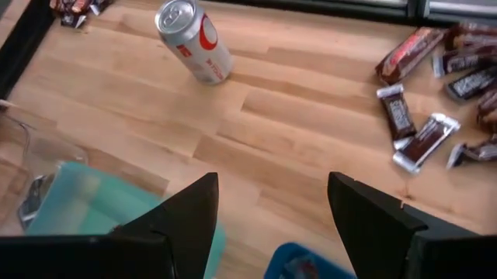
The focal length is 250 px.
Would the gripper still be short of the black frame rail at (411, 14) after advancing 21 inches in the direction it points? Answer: no
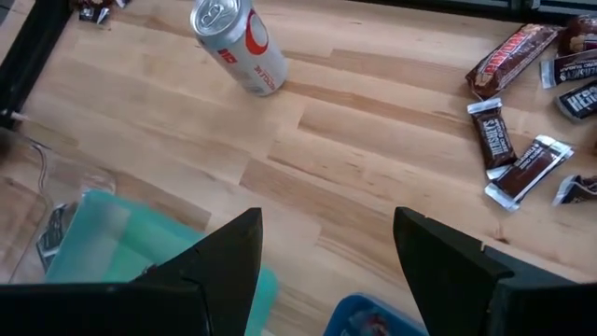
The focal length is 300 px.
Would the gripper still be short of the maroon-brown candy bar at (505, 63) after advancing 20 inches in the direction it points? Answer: no
